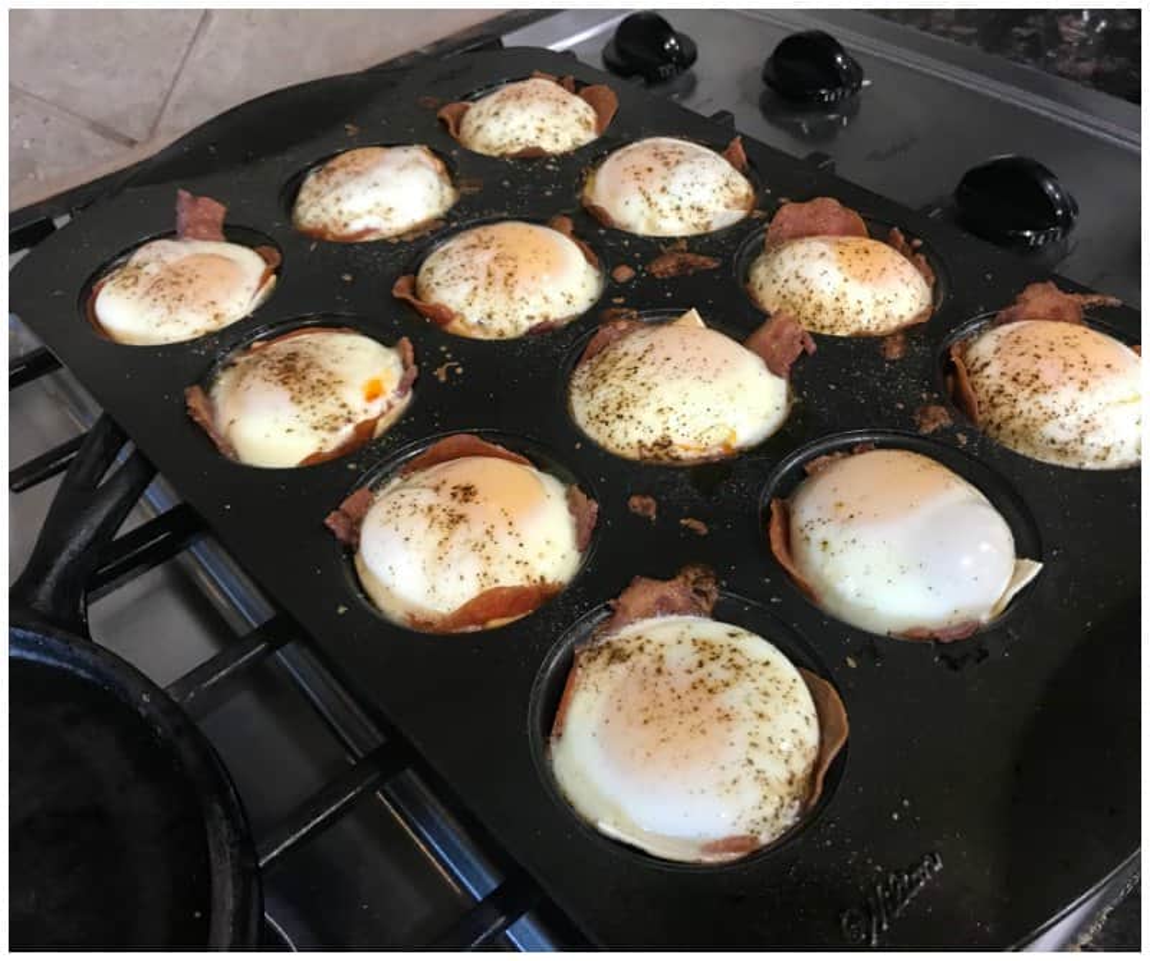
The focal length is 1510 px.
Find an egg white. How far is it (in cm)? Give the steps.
Pixel: (686, 737)
Edges: (559, 728), (818, 751)
Apparent span = √((818 - 559)² + (751 - 728)²) = 260 px
Real span ≈ 7.0 cm
Depth = focal length · real span / apparent span = 1510 · 7.0 / 260 = 40.7 cm
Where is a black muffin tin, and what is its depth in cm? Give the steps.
Pixel: (477, 705)
Edges: (98, 205), (1133, 843)
Apparent span = √((1133 - 98)² + (843 - 205)²) = 1216 px
Real span ≈ 34.8 cm
Depth = focal length · real span / apparent span = 1510 · 34.8 / 1216 = 43.2 cm
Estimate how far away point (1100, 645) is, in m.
0.417
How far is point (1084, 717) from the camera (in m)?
0.402
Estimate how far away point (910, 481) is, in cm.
45.3
